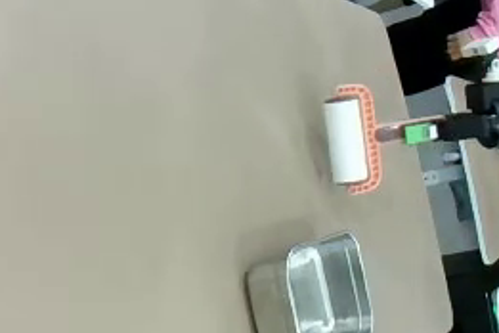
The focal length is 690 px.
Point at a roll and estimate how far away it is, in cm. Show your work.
Position in the image: (343, 113)
Endpoints: (341, 98), (352, 183)
Size in the image = sqrt((352 - 341)^2 + (183 - 98)^2) = 86 px
Real size ≈ 10.5 cm
Distance from the camera = focal length * real size / size in the image = 690 * 10.5 / 86 = 84.2 cm
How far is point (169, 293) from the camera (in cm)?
58.8
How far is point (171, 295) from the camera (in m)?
0.59
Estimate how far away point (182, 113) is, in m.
0.66
